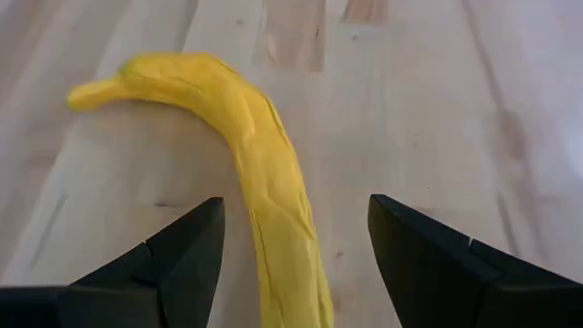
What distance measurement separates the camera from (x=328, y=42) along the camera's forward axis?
222mm

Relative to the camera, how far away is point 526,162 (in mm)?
188

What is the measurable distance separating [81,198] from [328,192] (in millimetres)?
117

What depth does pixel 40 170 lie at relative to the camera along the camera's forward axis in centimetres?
16.5

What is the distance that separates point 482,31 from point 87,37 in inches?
10.10

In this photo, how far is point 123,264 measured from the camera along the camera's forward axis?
0.209 feet

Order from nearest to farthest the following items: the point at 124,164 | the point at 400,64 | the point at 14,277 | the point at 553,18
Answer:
the point at 14,277
the point at 124,164
the point at 400,64
the point at 553,18

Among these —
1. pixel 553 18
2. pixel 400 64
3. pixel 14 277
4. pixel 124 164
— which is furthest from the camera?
pixel 553 18

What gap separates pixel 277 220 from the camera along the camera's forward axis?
0.132 m

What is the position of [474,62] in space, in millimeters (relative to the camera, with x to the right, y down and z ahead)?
(113, -63, 222)

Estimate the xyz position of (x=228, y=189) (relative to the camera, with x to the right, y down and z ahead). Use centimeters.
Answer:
(-3.0, 1.2, 16.9)

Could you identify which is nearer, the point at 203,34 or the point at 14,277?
the point at 14,277

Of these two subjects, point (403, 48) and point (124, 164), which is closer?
point (124, 164)

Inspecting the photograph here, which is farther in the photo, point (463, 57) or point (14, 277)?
point (463, 57)

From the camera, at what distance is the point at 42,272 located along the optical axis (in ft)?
0.471

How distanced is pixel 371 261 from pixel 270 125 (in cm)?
7.4

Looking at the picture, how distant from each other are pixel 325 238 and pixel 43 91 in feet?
0.572

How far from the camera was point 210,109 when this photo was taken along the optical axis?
0.542ft

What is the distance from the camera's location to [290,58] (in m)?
0.213

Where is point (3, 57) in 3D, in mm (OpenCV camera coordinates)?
(-173, -64, 198)

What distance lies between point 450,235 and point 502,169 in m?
0.128

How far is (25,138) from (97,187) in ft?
0.173

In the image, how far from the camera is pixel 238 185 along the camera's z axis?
170 millimetres
